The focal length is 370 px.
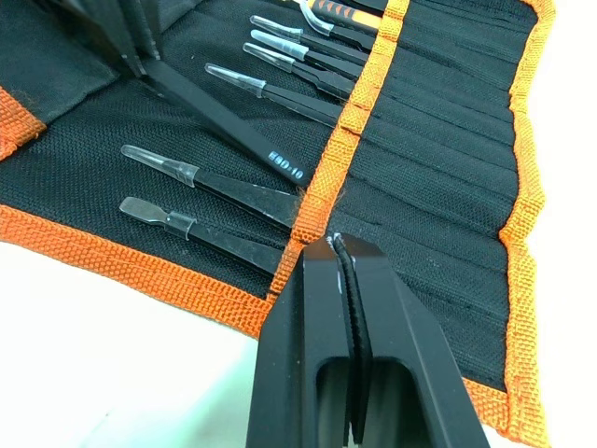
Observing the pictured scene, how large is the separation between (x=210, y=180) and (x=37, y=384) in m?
0.070

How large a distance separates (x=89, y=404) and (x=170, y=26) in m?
0.148

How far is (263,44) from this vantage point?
0.536 ft

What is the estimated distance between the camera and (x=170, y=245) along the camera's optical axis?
4.24 inches

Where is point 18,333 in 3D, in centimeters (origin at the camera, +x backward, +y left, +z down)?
(-9.1, 7.1, 2.8)

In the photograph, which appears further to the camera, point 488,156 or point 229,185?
point 488,156

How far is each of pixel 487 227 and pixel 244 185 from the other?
3.34 inches

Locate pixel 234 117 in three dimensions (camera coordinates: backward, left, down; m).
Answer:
(-0.128, 0.022, -0.037)

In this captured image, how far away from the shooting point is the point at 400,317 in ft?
0.209

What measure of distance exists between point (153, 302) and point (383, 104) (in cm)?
11.9

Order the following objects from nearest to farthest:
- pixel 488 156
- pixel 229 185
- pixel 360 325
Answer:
1. pixel 360 325
2. pixel 229 185
3. pixel 488 156

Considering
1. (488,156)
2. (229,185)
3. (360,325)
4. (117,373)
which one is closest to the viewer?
(360,325)

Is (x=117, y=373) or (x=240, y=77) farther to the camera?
(x=240, y=77)

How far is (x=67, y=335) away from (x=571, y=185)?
0.182 m

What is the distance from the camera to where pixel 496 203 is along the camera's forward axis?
130mm

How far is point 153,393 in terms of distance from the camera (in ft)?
0.292

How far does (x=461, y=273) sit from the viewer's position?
0.114 metres

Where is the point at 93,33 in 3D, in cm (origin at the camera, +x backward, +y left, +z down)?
(-11.3, 6.4, -5.9)

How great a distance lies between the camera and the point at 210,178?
0.118m

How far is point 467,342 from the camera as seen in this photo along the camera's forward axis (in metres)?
0.102

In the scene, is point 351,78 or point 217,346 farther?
point 351,78

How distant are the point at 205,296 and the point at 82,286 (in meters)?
0.034

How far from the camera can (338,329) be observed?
61mm
